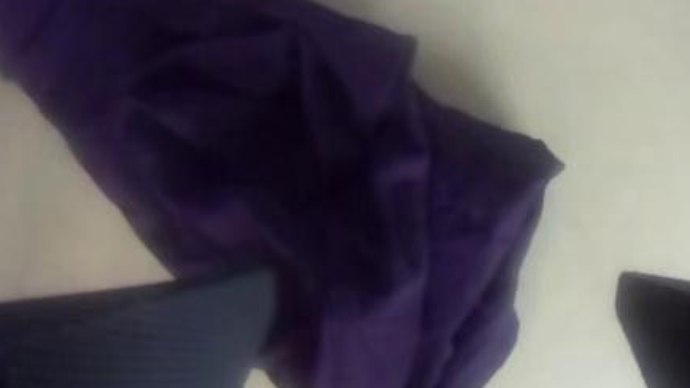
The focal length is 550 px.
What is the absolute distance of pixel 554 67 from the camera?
0.250 meters

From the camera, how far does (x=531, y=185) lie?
206 mm

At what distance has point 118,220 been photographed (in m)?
0.311

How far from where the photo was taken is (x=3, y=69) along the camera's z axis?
0.348 m

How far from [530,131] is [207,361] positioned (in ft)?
0.684

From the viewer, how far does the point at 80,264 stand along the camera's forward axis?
318mm

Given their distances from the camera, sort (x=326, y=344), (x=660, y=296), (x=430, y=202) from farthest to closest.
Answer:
(x=430, y=202), (x=326, y=344), (x=660, y=296)

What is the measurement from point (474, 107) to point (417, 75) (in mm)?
33

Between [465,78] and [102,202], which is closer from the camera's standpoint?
[465,78]

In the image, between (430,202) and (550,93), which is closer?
(430,202)

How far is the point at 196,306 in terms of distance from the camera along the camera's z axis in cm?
8.1

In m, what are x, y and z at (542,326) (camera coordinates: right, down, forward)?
(0.092, 0.065, 0.243)

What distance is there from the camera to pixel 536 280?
24.5 centimetres

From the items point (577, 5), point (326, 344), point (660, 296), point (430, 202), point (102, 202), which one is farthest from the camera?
point (102, 202)

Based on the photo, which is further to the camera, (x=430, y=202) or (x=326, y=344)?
(x=430, y=202)

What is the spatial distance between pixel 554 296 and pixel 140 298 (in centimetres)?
21.6

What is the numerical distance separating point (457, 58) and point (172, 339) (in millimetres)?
224

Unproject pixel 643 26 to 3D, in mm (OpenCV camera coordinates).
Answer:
(150, -85, 238)

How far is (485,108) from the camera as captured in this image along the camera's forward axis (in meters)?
0.258

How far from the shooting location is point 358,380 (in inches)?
6.43

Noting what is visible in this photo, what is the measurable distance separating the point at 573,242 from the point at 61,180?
310mm

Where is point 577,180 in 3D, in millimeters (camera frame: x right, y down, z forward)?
(110, -5, 244)

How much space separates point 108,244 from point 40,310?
0.911ft
